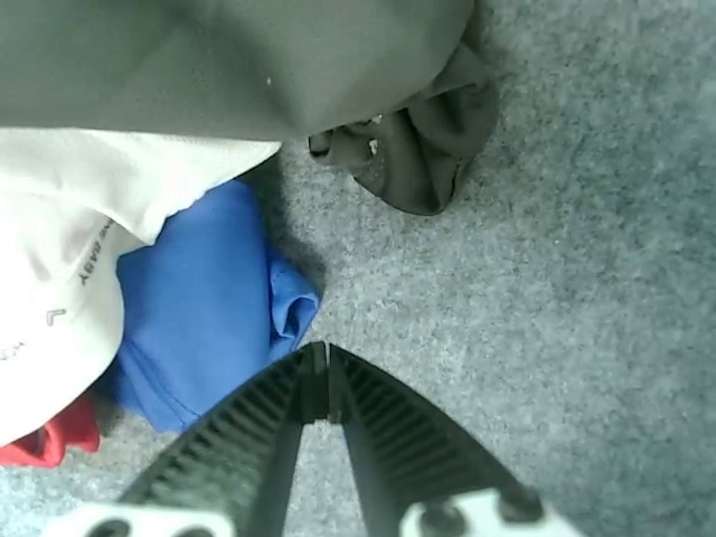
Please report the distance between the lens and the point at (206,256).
0.156 metres
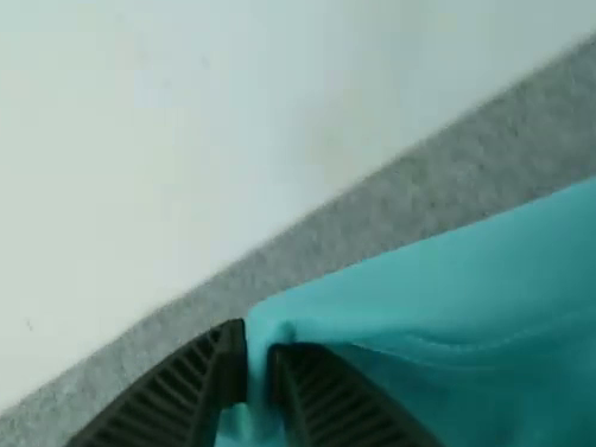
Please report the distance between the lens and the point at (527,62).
0.330 metres
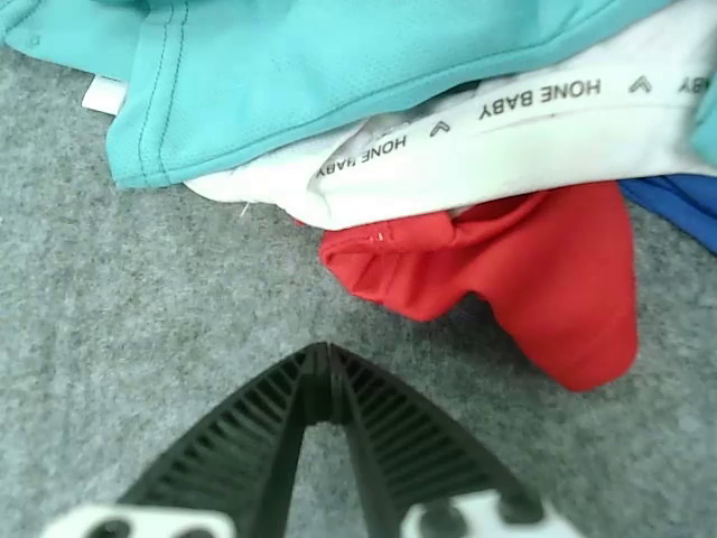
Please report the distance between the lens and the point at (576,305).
0.127 metres
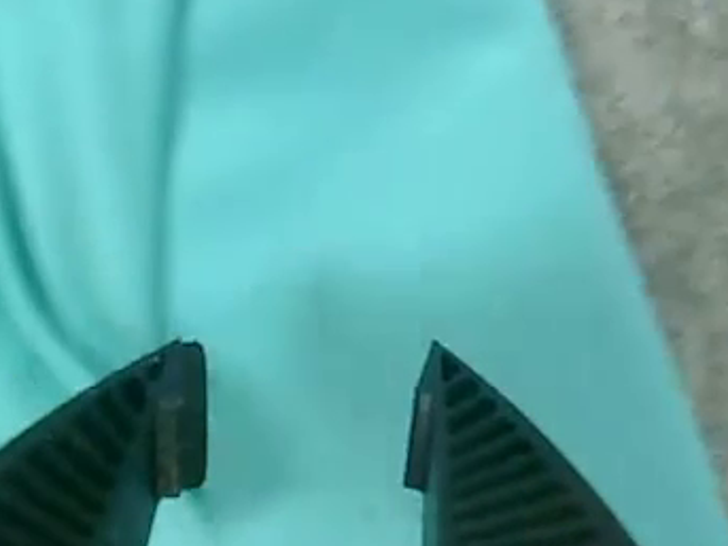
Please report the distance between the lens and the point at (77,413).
0.113 metres
